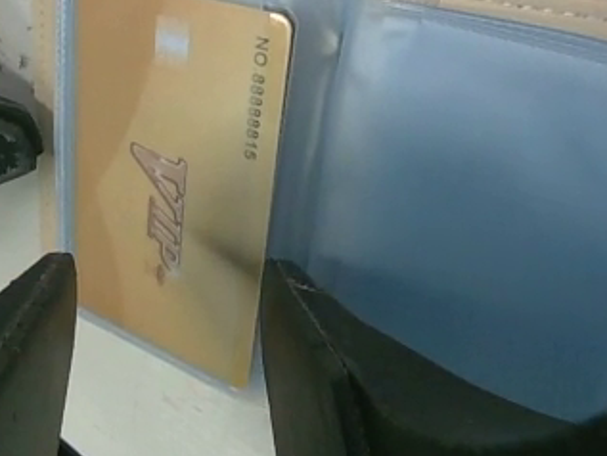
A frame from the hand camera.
Query: Camera-to-gold credit card at [182, 181] range?
Result: 0.161 meters
Query: From the camera, how far is the point at [299, 238]?
Result: 0.154 meters
Query: i need the depth for the point at [255, 207]
Result: 0.155 meters
Query: The point at [472, 271] further away than the point at [211, 282]? Write 1 for yes and 0 for no.
Result: 0
Query: Say how far the point at [23, 376] is from the gold credit card at [182, 181].
Result: 0.072 meters
Query: The point at [416, 167] — depth?
Result: 0.134 meters
Query: Which lies at the greater depth: the point at [23, 376] or the point at [464, 4]?
Result: the point at [464, 4]
